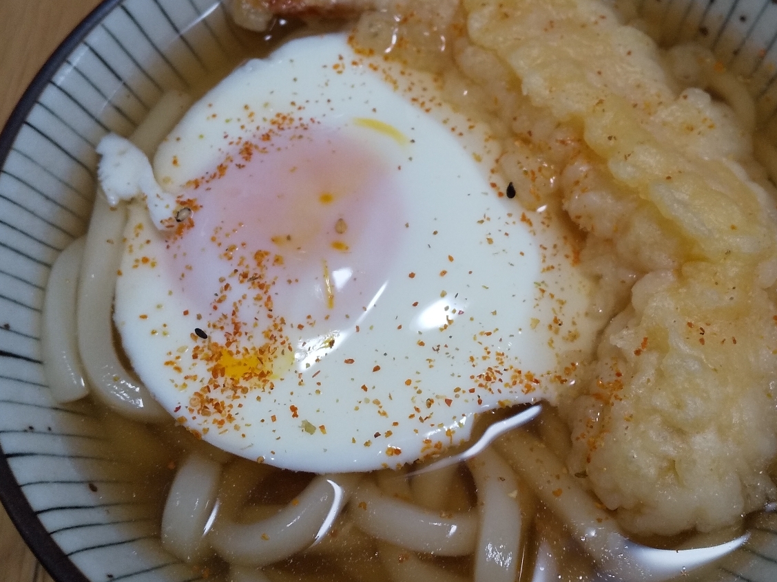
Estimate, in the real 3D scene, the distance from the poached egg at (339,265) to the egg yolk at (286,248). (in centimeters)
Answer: About 0.9 cm.
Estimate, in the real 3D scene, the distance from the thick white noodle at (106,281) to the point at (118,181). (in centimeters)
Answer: About 1.7 cm.
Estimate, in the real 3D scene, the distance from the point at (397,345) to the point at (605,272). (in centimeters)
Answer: About 3.6 cm.
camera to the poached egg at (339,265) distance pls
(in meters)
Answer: Roughly 0.141 m.
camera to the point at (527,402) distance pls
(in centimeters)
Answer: The camera is 14.0 cm from the point at (527,402).
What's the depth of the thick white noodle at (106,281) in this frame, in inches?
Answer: About 5.6 in.
